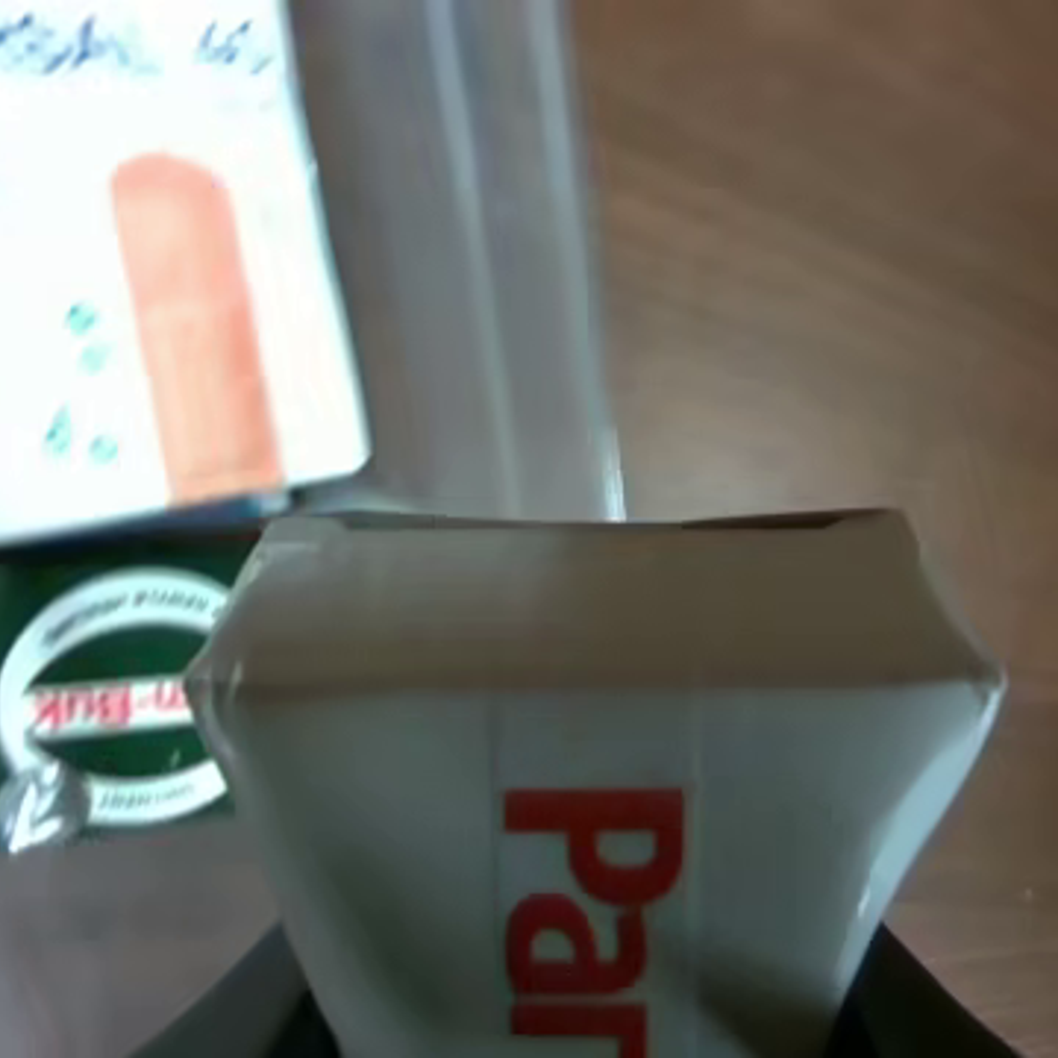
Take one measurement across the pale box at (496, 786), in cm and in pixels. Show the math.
Physical size ≈ 4.5 cm
Edges: (234, 789), (963, 781)
Size in pixels = √((963 - 234)² + (789 - 781)²) = 729 px
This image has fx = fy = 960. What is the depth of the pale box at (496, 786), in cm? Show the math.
Depth = focal length × physical size / size in pixels = 960 × 4.5 / 729 = 5.9 cm
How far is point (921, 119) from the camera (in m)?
0.323
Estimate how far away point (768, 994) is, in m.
0.063
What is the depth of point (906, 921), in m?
0.394
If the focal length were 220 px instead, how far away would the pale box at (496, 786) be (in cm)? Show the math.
Depth = focal length × physical size / size in pixels = 220 × 4.5 / 729 = 1.4 cm
